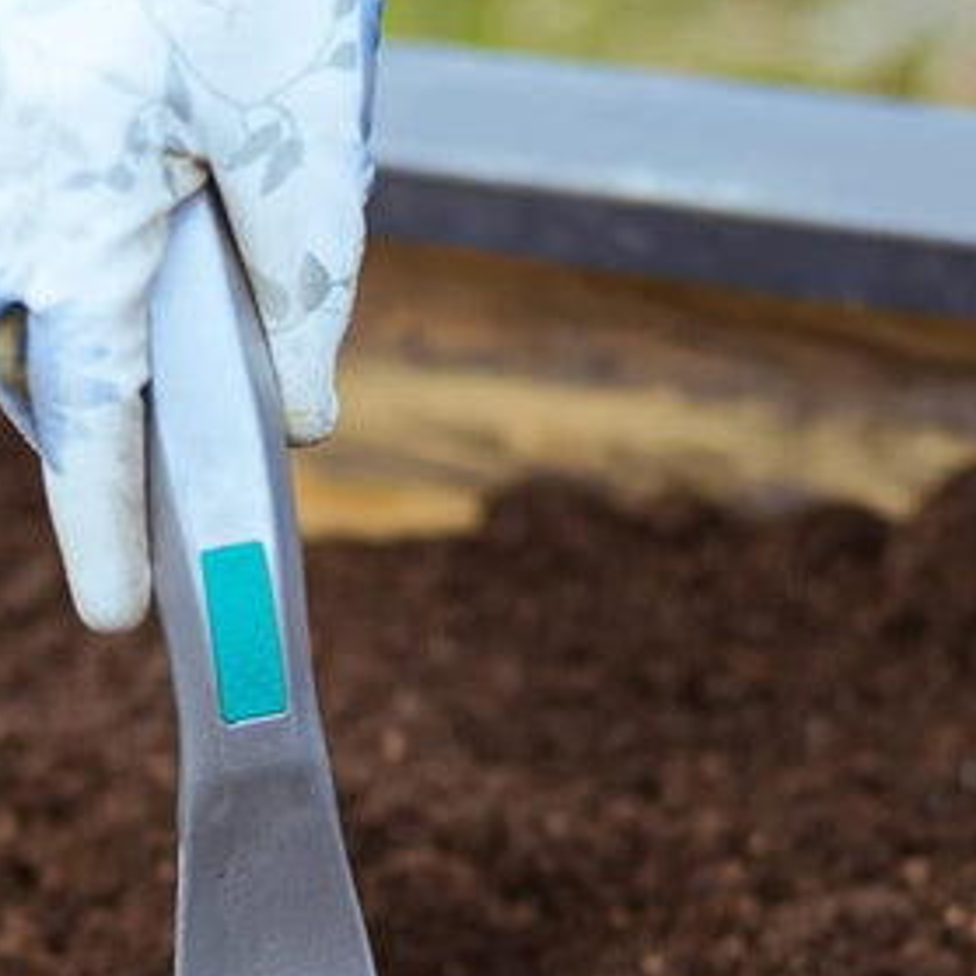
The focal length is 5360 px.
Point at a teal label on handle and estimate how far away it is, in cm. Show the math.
Location: (243, 631)
Edge pixels: (232, 543), (257, 715)
Apparent size = sqrt((257 - 232)^2 + (715 - 543)^2) = 174 px
Real size ≈ 3.1 cm
Depth = focal length * real size / apparent size = 5360 * 3.1 / 174 = 95.5 cm
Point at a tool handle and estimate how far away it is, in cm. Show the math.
Location: (222, 508)
Edge pixels: (194, 201), (243, 767)
Apparent size = sqrt((243 - 194)^2 + (767 - 201)^2) = 568 px
Real size ≈ 10.2 cm
Depth = focal length * real size / apparent size = 5360 * 10.2 / 568 = 96.3 cm
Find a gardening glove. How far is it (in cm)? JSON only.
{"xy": [162, 19], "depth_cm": 96.5}
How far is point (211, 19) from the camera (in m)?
0.969
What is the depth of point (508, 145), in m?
1.231
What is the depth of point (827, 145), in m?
1.227
